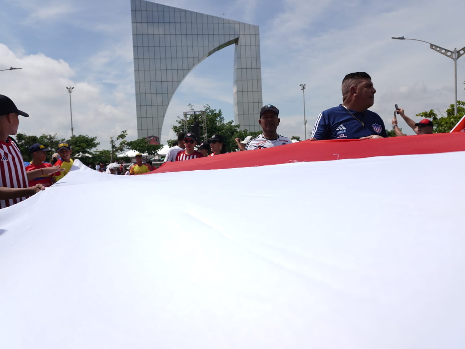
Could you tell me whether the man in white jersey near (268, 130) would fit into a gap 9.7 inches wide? no
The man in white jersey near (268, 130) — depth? About 416.0 centimeters.
